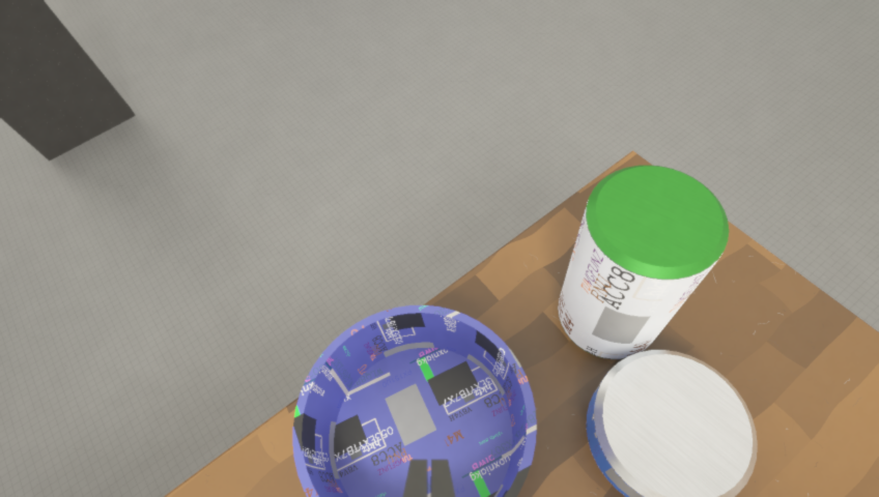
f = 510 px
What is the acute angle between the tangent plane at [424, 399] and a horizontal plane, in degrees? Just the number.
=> 0
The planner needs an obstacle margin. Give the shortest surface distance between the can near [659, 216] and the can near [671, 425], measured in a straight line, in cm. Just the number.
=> 0.5
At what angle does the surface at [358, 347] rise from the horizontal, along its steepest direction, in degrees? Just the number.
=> 84
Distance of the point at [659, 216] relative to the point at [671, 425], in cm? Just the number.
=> 11.8
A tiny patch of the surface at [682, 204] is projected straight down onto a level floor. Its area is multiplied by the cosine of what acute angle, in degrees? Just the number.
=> 0
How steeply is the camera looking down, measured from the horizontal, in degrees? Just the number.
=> 59
